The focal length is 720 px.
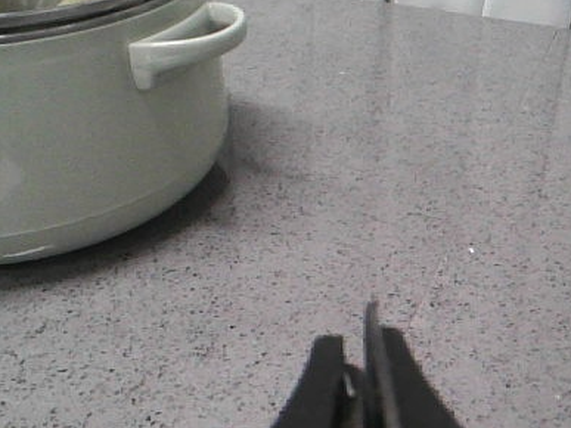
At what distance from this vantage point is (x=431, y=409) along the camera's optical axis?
0.288 feet

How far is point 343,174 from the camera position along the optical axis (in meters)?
0.486

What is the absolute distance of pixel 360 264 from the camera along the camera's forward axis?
40.6 cm

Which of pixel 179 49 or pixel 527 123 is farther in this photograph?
pixel 527 123

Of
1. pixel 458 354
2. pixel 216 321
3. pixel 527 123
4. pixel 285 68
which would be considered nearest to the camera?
pixel 458 354

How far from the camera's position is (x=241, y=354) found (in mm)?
352

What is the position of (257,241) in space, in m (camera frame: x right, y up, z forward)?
(-0.016, -0.016, 0.427)

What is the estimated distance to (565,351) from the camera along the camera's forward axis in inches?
13.61

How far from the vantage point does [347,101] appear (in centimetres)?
58.2

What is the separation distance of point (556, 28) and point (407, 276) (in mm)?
441

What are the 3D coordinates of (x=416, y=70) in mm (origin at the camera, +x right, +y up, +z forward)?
(116, 127, 631)

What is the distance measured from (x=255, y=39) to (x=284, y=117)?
0.557 ft

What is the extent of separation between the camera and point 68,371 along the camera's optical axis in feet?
1.144

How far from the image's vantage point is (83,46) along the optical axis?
34.4cm

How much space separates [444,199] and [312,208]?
8.6cm

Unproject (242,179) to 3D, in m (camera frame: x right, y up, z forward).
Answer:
(-0.028, 0.023, 0.485)

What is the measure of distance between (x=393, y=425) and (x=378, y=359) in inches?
0.69

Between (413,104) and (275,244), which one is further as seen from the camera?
(413,104)

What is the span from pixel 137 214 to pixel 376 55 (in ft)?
1.099

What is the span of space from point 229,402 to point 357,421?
24.4cm

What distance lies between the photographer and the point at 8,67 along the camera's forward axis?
33.3 cm

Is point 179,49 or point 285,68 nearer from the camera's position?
point 179,49

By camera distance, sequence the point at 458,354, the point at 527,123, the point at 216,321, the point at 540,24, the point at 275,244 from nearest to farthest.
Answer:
the point at 458,354 → the point at 216,321 → the point at 275,244 → the point at 527,123 → the point at 540,24
